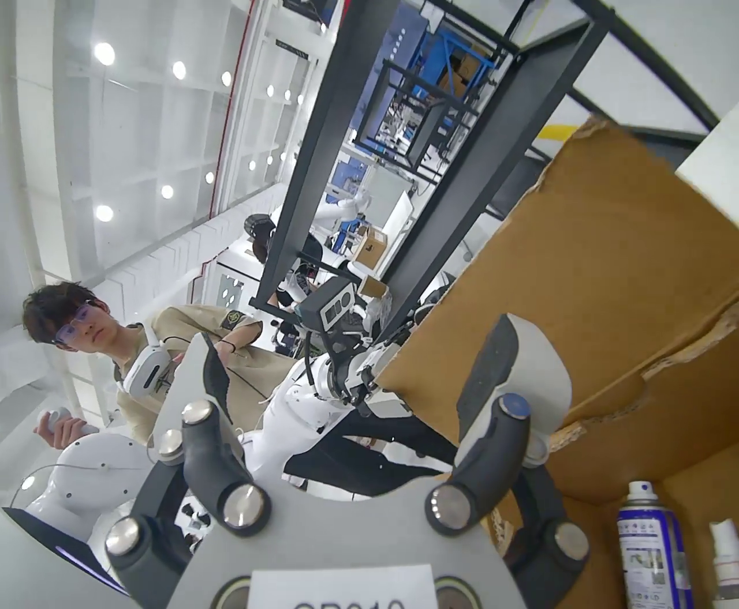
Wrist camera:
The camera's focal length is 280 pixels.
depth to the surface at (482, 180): 52 centimeters.
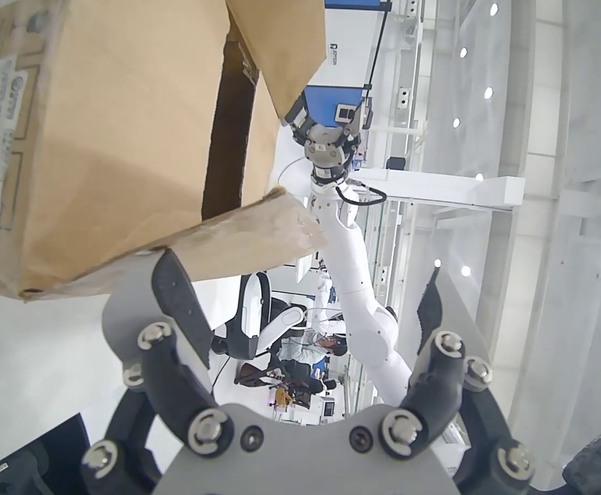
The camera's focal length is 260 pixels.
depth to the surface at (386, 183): 564 centimeters.
